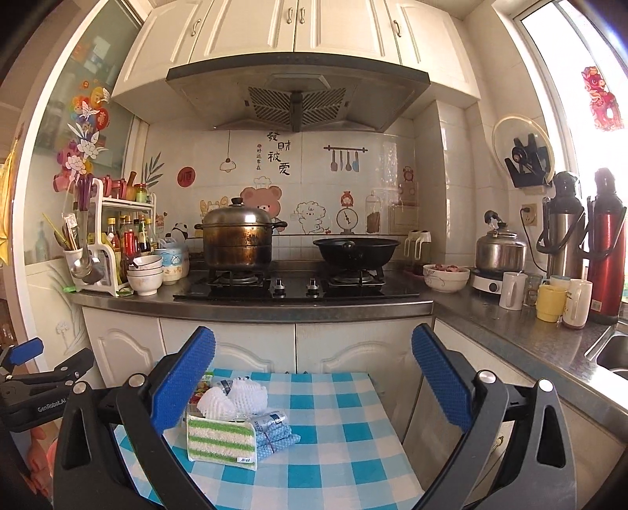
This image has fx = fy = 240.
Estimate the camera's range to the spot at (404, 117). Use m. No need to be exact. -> 1.07
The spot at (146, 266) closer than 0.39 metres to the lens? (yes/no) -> no
